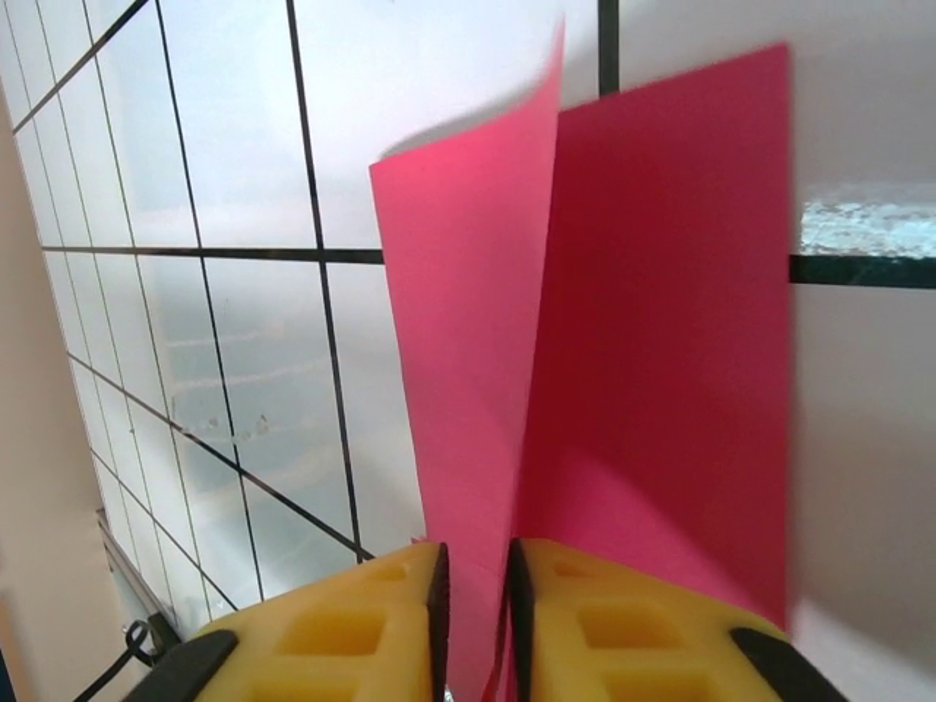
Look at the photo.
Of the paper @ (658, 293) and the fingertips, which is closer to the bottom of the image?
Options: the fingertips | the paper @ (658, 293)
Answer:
the fingertips
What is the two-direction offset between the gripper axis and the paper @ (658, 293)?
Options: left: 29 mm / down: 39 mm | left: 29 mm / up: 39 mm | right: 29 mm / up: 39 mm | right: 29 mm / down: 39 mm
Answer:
right: 29 mm / up: 39 mm
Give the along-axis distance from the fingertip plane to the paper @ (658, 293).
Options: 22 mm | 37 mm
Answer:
22 mm
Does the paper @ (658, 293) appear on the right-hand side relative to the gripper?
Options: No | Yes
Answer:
Yes
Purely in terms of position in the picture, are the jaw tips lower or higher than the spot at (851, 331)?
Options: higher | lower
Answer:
lower
